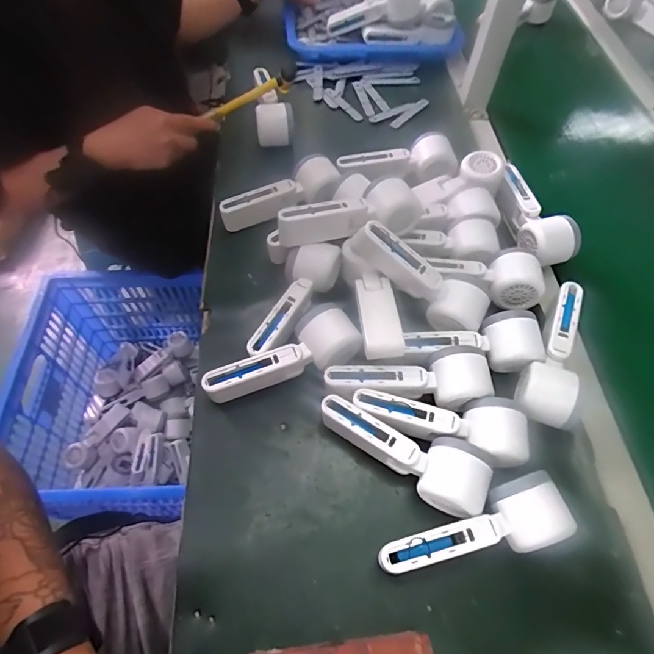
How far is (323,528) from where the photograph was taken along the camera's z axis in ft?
1.31

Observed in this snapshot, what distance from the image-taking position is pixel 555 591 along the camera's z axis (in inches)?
14.73

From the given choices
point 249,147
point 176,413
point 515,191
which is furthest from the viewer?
point 176,413

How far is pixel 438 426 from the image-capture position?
1.338 ft

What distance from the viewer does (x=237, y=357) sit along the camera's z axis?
443 millimetres

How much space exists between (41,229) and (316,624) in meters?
1.32

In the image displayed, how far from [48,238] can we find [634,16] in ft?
5.13

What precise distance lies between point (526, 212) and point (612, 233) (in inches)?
33.63

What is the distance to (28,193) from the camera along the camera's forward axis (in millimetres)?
569

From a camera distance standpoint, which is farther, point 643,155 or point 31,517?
point 643,155

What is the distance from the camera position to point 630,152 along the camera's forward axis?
1174mm

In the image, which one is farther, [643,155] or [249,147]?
[643,155]

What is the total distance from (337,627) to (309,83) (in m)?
0.75

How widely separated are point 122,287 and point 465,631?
33.80 inches

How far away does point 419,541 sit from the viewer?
35.8 centimetres

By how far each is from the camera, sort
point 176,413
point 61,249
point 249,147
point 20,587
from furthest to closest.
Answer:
point 61,249
point 176,413
point 249,147
point 20,587

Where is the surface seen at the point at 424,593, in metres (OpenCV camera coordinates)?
(0.084, 0.229, 0.371)

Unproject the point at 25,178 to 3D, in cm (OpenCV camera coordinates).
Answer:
(-38.5, -18.9, 55.0)

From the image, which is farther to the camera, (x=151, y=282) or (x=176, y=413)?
(x=176, y=413)

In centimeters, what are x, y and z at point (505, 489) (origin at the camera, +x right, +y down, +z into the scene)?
(15.6, 14.2, 37.7)

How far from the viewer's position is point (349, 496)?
41.4 cm

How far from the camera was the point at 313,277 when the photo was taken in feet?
1.64

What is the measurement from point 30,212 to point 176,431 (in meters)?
0.77
